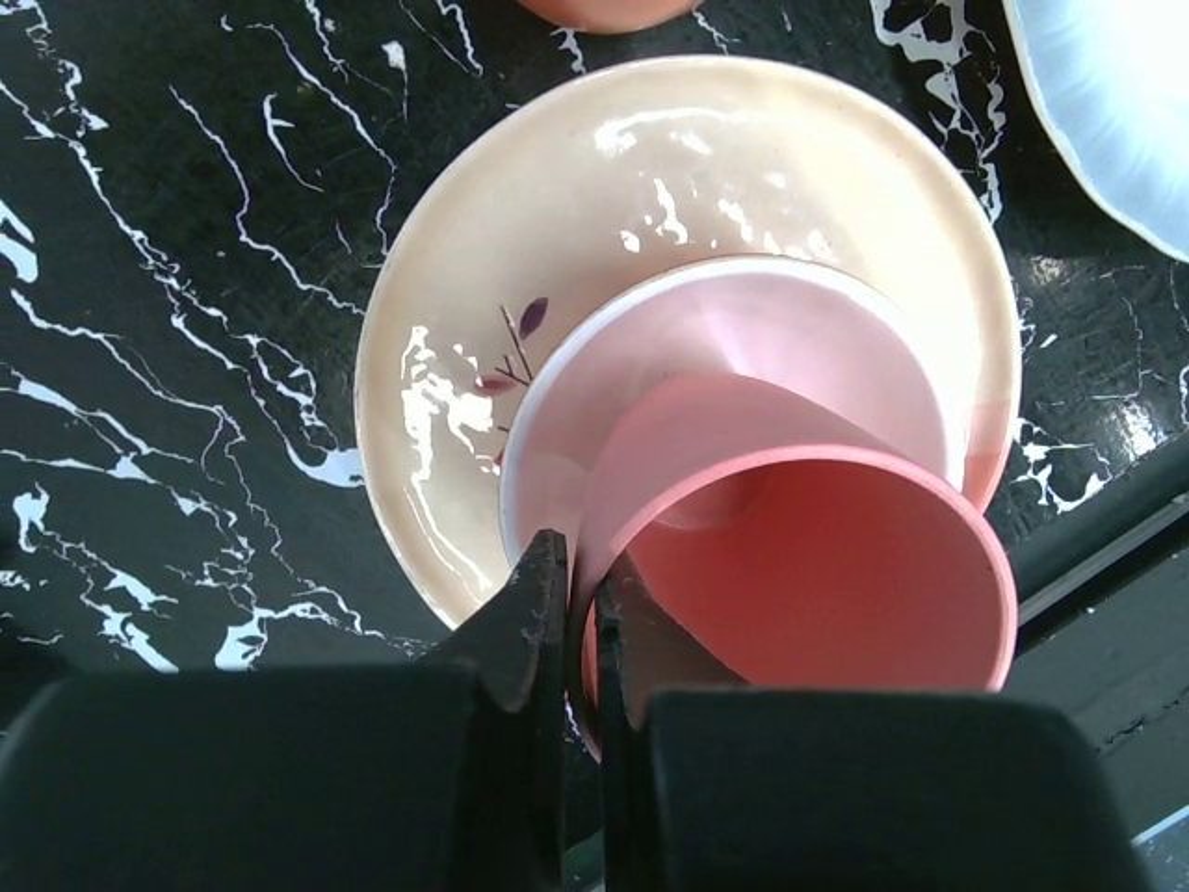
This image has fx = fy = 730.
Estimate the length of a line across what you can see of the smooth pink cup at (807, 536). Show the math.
True size ≈ 6.9 cm
Endpoints: (575, 571), (978, 511)
Size in pixels = √((978 − 575)² + (571 − 511)²) = 407 px
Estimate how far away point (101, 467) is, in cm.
22.6
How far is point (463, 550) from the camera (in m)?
0.237
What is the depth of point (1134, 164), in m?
0.189
